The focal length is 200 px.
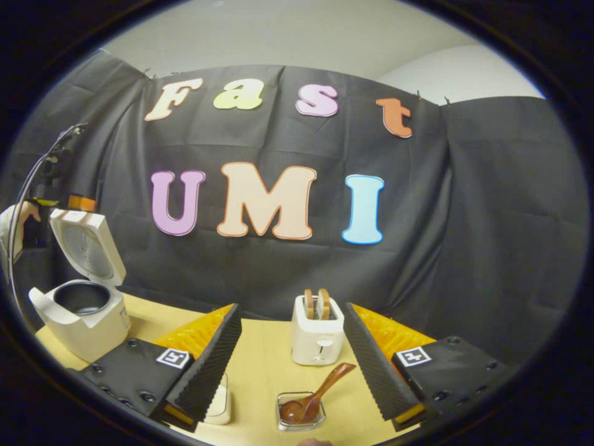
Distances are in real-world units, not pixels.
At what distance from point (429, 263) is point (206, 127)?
1155mm

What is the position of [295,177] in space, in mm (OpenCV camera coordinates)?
(-6, -200, 753)

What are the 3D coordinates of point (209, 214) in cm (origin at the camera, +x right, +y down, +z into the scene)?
(-33.6, -3.8, 71.4)

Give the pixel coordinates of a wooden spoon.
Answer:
(325, 384)

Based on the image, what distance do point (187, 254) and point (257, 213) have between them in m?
0.34

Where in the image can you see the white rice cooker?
[81,319]

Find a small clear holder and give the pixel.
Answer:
[301, 417]

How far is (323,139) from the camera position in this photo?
779mm

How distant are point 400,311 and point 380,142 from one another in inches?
34.06

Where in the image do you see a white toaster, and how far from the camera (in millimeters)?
(318, 337), 378 millimeters

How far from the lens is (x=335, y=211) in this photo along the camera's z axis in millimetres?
756

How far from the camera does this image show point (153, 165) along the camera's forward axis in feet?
2.09

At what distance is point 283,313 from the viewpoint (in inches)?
28.64

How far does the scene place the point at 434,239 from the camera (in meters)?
0.72

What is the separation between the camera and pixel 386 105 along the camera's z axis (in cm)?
82.0

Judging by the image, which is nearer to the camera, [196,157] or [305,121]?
[196,157]

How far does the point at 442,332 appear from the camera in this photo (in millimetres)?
550

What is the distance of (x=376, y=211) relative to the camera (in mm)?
756

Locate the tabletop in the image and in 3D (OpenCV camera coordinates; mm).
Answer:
(263,372), at (-82, 426, 360)

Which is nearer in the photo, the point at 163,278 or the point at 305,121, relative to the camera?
the point at 163,278

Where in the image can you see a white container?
(219, 406)

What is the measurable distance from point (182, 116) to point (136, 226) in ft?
1.89
